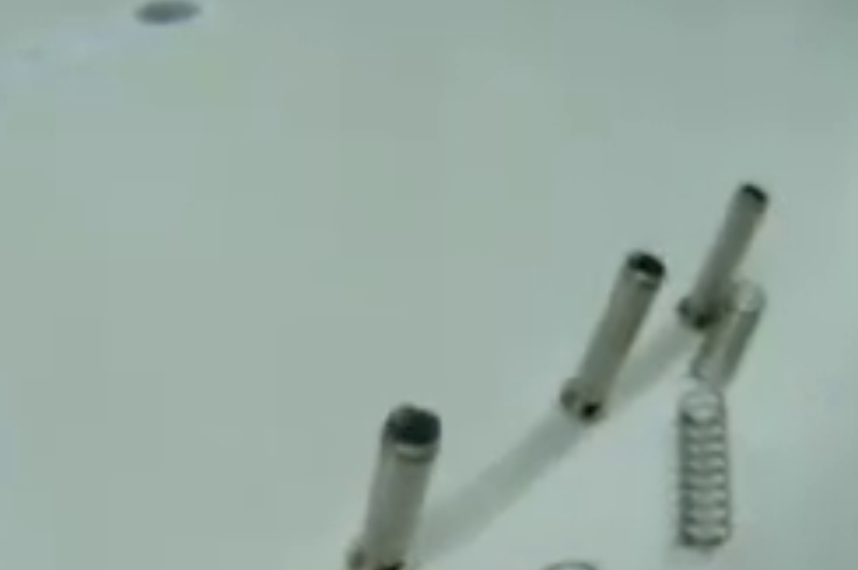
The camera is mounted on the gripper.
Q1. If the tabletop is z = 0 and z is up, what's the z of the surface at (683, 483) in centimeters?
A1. Approx. 0.0 cm.

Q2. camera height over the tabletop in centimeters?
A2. Approx. 16.9 cm.

